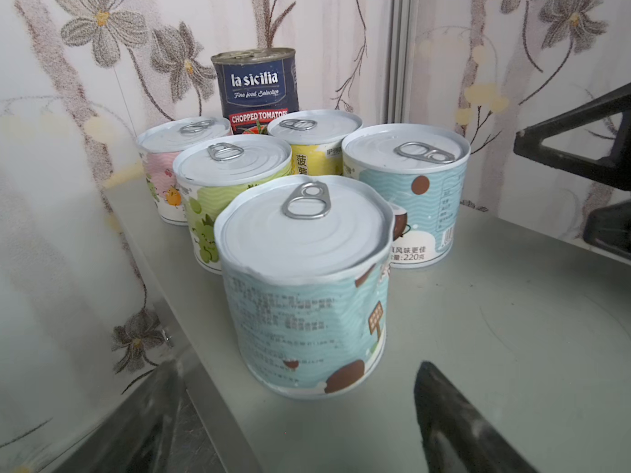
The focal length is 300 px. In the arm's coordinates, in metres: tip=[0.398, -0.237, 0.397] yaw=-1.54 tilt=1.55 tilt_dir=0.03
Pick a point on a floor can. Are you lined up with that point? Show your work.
Floor can: pixel (220, 167)
Going straight down, the gripper lands at: (302, 445)
Offset right in the image ≈ -0.042 m
Offset up in the image ≈ 0.112 m
Image right, in the arm's axes = (cos(yaw), sin(yaw)) = (cos(-1.54), sin(-1.54)) = (0.031, -1.000)
Image up, in the arm's axes = (-sin(yaw), cos(yaw)) = (1.000, 0.031)
Move = offset right * image right + offset up * image up = -0.042 * (0.031, -1.000) + 0.112 * (1.000, 0.031) = (0.111, 0.045) m
New position = tip + move = (0.398, -0.237) + (0.111, 0.045) = (0.509, -0.192) m
Distance to move = sqrt(0.111^2 + 0.045^2) = 0.120 m
Lined up (within 0.02 m)? 0.120 >= 0.02, so no
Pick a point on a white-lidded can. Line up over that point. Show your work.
White-lidded can: pixel (305, 229)
Going straight down, the gripper lands at: (302, 445)
Offset right in the image ≈ 0.007 m
Offset up in the image ≈ 0.044 m
Image right, in the arm's axes = (cos(yaw), sin(yaw)) = (cos(-1.54), sin(-1.54)) = (0.031, -1.000)
Image up, in the arm's axes = (-sin(yaw), cos(yaw)) = (1.000, 0.031)
Move = offset right * image right + offset up * image up = 0.007 * (0.031, -1.000) + 0.044 * (1.000, 0.031) = (0.044, -0.006) m
New position = tip + move = (0.398, -0.237) + (0.044, -0.006) = (0.442, -0.243) m
Distance to move = sqrt(0.044^2 + (-0.006)^2) = 0.044 m
Lined up before moving (within 0.02 m)? 0.044 >= 0.02, so no
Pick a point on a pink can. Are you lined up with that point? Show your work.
Pink can: pixel (172, 137)
Going straight down, the gripper lands at: (302, 445)
Offset right in the image ≈ -0.094 m
Offset up in the image ≈ 0.176 m
Image right, in the arm's axes = (cos(yaw), sin(yaw)) = (cos(-1.54), sin(-1.54)) = (0.031, -1.000)
Image up, in the arm's axes = (-sin(yaw), cos(yaw)) = (1.000, 0.031)
Move = offset right * image right + offset up * image up = -0.094 * (0.031, -1.000) + 0.176 * (1.000, 0.031) = (0.173, 0.099) m
New position = tip + move = (0.398, -0.237) + (0.173, 0.099) = (0.571, -0.138) m
Distance to move = sqrt(0.173^2 + 0.099^2) = 0.199 m
Lined up (within 0.02 m)? 0.199 >= 0.02, so no
